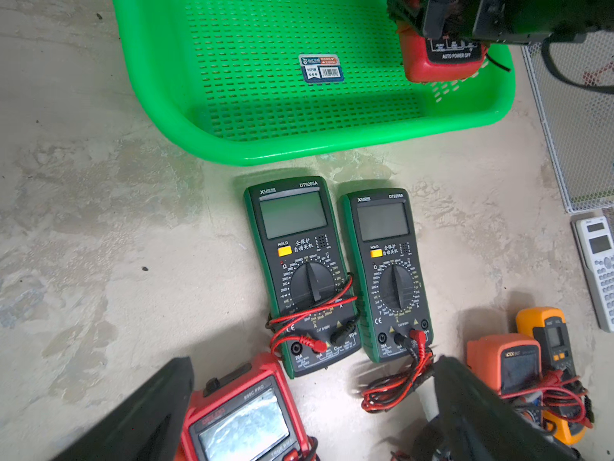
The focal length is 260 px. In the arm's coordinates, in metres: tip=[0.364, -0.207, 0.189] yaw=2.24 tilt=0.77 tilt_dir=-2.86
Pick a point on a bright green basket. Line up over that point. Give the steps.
Bright green basket: at (223, 92)
Where the gripper would land: (258, 320)
Offset right in the picture ≈ -0.049 m
Offset up in the picture ≈ 0.214 m
Picture right, in the arm's axes = (cos(yaw), sin(yaw)) = (cos(2.24), sin(2.24)) = (-0.620, 0.784)
Picture up, in the arm's axes = (-sin(yaw), cos(yaw)) = (-0.784, -0.620)
Move = offset right × picture right + offset up × picture up = -0.049 × (-0.620, 0.784) + 0.214 × (-0.784, -0.620) = (-0.137, -0.171) m
Target = tip + move = (0.364, -0.207) + (-0.137, -0.171) = (0.227, -0.378) m
Length of the move = √((-0.137)² + (-0.171)²) = 0.219 m
Lined up before moving (within 0.02 m)? 0.219 ≥ 0.02, so no
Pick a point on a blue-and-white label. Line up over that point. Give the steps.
Blue-and-white label: at (321, 68)
Where the gripper would land: (258, 320)
Offset right in the picture ≈ 0.058 m
Offset up in the picture ≈ 0.269 m
Picture right, in the arm's axes = (cos(yaw), sin(yaw)) = (cos(2.24), sin(2.24)) = (-0.620, 0.784)
Picture up, in the arm's axes = (-sin(yaw), cos(yaw)) = (-0.784, -0.620)
Move = offset right × picture right + offset up × picture up = 0.058 × (-0.620, 0.784) + 0.269 × (-0.784, -0.620) = (-0.247, -0.121) m
Target = tip + move = (0.364, -0.207) + (-0.247, -0.121) = (0.117, -0.328) m
Length of the move = √((-0.247)² + (-0.121)²) = 0.275 m
Lined up before moving (within 0.02 m)? 0.275 ≥ 0.02, so no
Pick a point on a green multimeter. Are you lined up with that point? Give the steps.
Green multimeter: at (377, 210)
Where the gripper would land: (258, 320)
Offset right in the picture ≈ 0.119 m
Offset up in the picture ≈ 0.106 m
Picture right, in the arm's axes = (cos(yaw), sin(yaw)) = (cos(2.24), sin(2.24)) = (-0.620, 0.784)
Picture up, in the arm's axes = (-sin(yaw), cos(yaw)) = (-0.784, -0.620)
Move = offset right × picture right + offset up × picture up = 0.119 × (-0.620, 0.784) + 0.106 × (-0.784, -0.620) = (-0.157, 0.028) m
Target = tip + move = (0.364, -0.207) + (-0.157, 0.028) = (0.207, -0.179) m
Length of the move = √((-0.157)² + 0.028²) = 0.159 m
Lined up (within 0.02 m)? 0.159 ≥ 0.02, so no
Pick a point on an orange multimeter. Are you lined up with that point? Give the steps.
Orange multimeter: at (540, 322)
Where the gripper would land: (258, 320)
Offset right in the picture ≈ 0.336 m
Offset up in the picture ≈ -0.010 m
Picture right, in the arm's axes = (cos(yaw), sin(yaw)) = (cos(2.24), sin(2.24)) = (-0.620, 0.784)
Picture up, in the arm's axes = (-sin(yaw), cos(yaw)) = (-0.784, -0.620)
Move = offset right × picture right + offset up × picture up = 0.336 × (-0.620, 0.784) + (-0.010) × (-0.784, -0.620) = (-0.200, 0.270) m
Target = tip + move = (0.364, -0.207) + (-0.200, 0.270) = (0.164, 0.063) m
Length of the move = √((-0.200)² + 0.270²) = 0.336 m
Lined up (within 0.02 m)? 0.336 ≥ 0.02, so no
